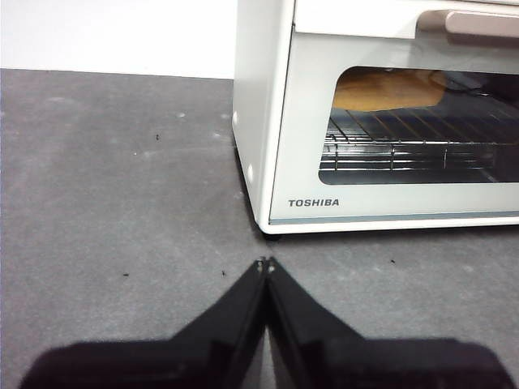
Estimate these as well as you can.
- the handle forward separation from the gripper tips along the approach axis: 0.110 m
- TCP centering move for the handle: 0.111 m to the right and 0.086 m up
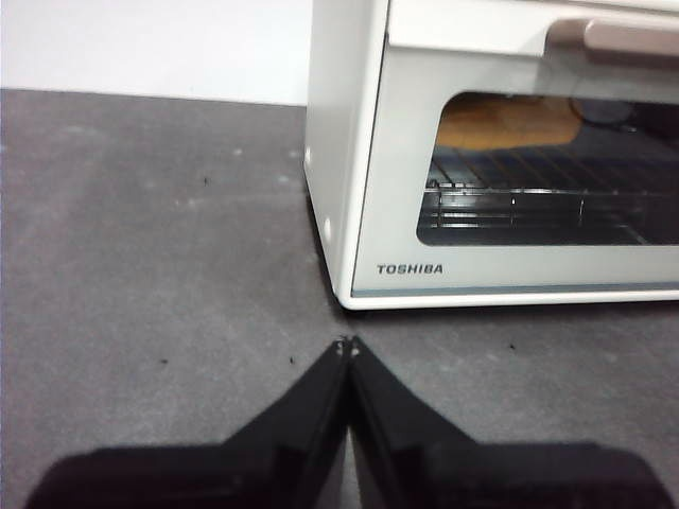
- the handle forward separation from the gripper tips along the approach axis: 0.110 m
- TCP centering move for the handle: 0.104 m to the right and 0.084 m up
